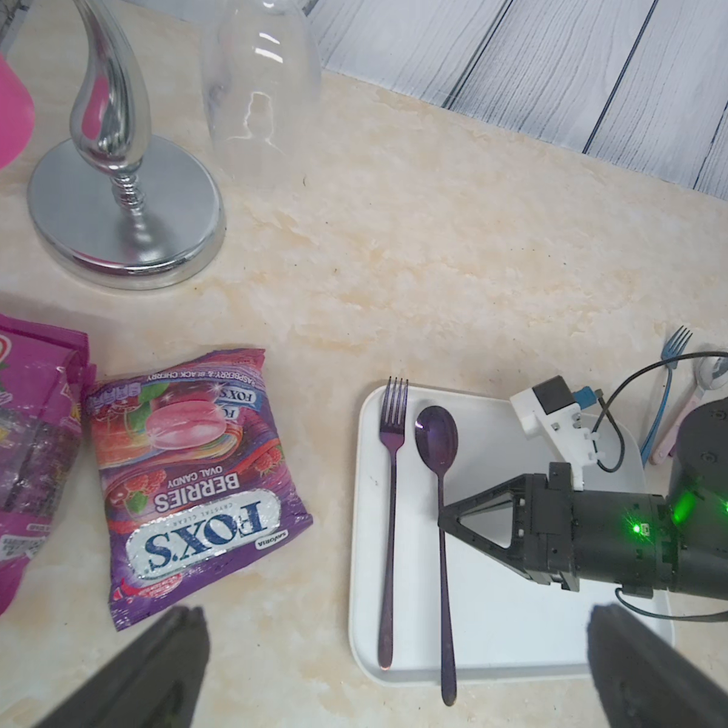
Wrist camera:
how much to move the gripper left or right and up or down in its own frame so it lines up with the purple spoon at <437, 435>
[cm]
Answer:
4.8 cm right, 11.0 cm down
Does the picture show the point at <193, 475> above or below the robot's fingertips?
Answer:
above
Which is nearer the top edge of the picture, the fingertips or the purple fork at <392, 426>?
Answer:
the purple fork at <392, 426>
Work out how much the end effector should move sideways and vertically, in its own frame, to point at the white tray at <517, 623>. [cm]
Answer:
11.2 cm right, 22.8 cm down
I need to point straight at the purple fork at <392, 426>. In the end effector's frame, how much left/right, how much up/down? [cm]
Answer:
0.9 cm right, 10.2 cm down
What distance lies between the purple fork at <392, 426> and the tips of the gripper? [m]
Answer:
0.258 m
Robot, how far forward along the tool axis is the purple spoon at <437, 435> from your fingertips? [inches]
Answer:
9.2 in
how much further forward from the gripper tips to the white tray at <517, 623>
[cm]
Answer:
15.4 cm
